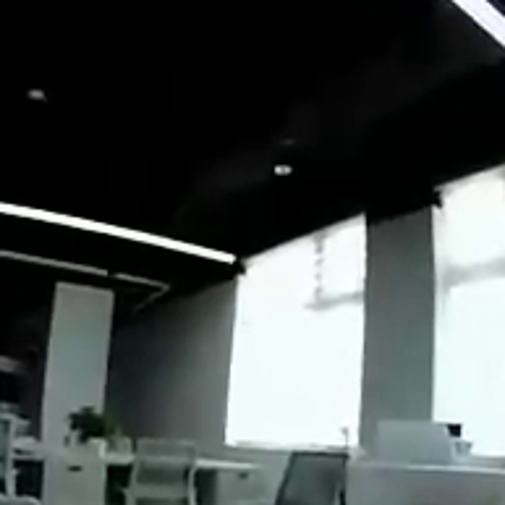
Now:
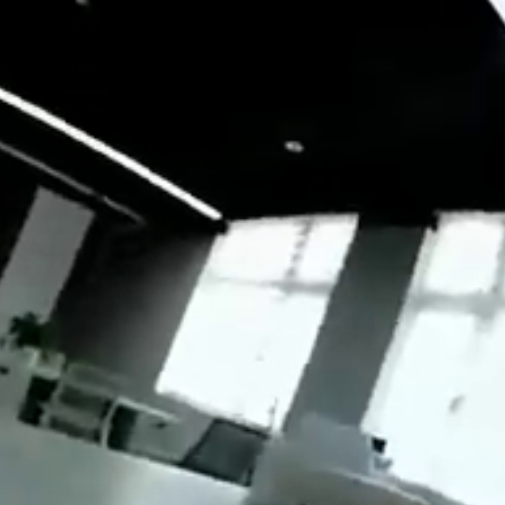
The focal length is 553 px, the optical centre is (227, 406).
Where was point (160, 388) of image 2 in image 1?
[230, 440]
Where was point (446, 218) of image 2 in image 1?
[446, 191]
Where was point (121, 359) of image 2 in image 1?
[185, 424]
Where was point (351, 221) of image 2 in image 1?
[360, 222]
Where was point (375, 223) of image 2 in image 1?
[382, 218]
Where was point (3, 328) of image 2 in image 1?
[64, 427]
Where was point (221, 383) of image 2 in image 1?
[286, 419]
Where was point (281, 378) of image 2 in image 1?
[344, 395]
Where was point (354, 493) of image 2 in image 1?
[448, 484]
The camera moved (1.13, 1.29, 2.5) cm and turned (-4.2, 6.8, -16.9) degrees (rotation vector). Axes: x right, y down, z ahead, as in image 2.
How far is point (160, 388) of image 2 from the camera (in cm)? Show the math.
In image 1: (230, 440)
Lens distortion: small
Corrected for the turn = (230, 440) rotated by (4.2, -6.8, 16.9) degrees = (161, 390)
Shift in y = 390 - 388 = 2 px, too small to triangulate
Depth ~ 498.0 cm
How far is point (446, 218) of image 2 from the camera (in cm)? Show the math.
In image 1: (446, 191)
Lens distortion: too large to triangulate
Depth ~ 324.3 cm
